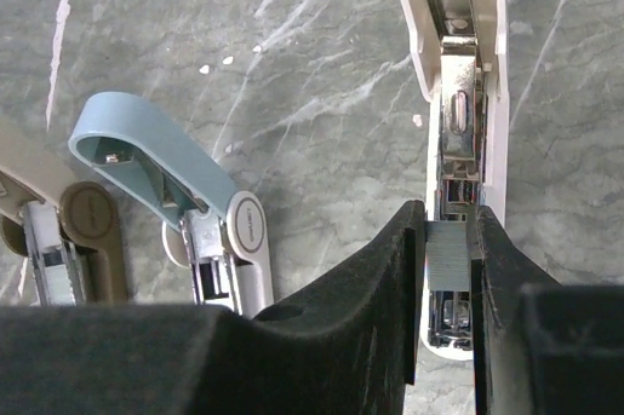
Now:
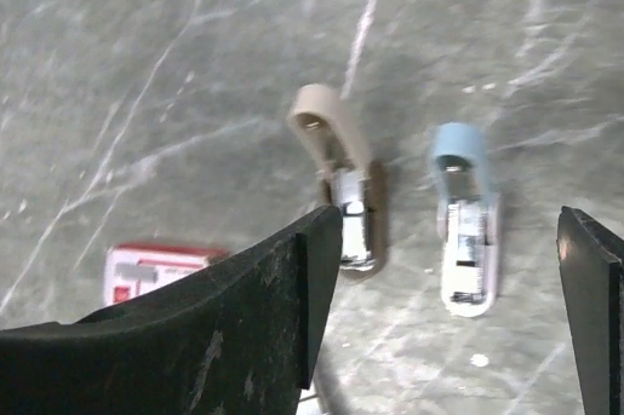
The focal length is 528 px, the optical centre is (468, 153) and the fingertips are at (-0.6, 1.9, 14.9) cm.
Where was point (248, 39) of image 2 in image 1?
out of view
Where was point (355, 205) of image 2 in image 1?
[57, 247]
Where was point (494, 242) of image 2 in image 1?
[252, 259]
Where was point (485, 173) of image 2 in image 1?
[173, 159]
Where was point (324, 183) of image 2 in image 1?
[7, 224]
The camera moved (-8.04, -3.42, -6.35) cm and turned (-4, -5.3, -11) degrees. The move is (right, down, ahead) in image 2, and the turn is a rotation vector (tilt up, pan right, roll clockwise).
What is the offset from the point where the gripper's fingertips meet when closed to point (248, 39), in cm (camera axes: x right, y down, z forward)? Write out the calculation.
Same point in image 1: out of view, so can't triangulate
Depth by eye ≈ 31.3 cm
Right of the camera = (x - centre x) · depth / focal length = (248 - 468) · 31.3 / 528 = -13.0 cm
Down from the camera = (y - centre y) · depth / focal length = (39 - 153) · 31.3 / 528 = -6.8 cm
From the fingertips = (right, down, depth) - fingertips = (-13.0, -6.8, 31.3) - (-0.6, 1.9, 14.9) = (-12.4, -8.7, 16.4) cm
If I closed now, would that point be between the fingertips? no
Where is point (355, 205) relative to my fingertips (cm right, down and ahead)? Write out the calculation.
Same point in image 1: (57, 247)
Lens distortion: small
Without the rotation = (57, 247) rotated by (4, 5.3, 11) degrees = (126, 135)
Parallax in x = 126 - 355 = -229 px
Pixels from centre = 126 - 468 = -342 px
Depth = (focal length · move right - pixels from centre · move ahead) / parallax = (528 · (-8.04) - (-342) · (-6.35)) / (-229) = (-4245.12 - 2171.7) / (-229) = -6416.82 / (-229) = 28.0 cm
Right of the camera = (x - centre x) · depth / focal length = (355 - 468) · 28.0 / 528 = -6.0 cm
Down from the camera = (y - centre y) · depth / focal length = (205 - 153) · 28.0 / 528 = 2.8 cm
From the fingertips = (right, down, depth) - fingertips = (-6.0, 2.8, 28.0) - (-0.6, 1.9, 14.9) = (-5.4, 0.9, 13.1) cm
If I closed now, would that point be between the fingertips? no
